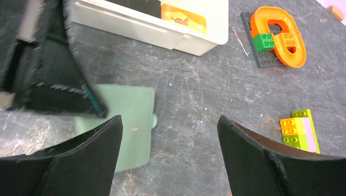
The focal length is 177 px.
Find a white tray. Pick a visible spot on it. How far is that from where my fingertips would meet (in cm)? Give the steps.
Where the fingertips would meet: pixel (169, 118), depth ≈ 15.0 cm
White tray: pixel (196, 41), depth ≈ 26.5 cm
Forward = object depth − fingertip depth = 26.5 − 15.0 = 11.5 cm
Right of the fingertips ≈ 3.8 cm
Down from the fingertips ≈ -10.3 cm
Total distance = √(forward² + right² + down²) = √(11.5² + 3.8² + (-10.3)²) = 15.9 cm
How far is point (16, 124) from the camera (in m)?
0.203
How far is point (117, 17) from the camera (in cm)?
23.2
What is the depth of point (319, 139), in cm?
38.0
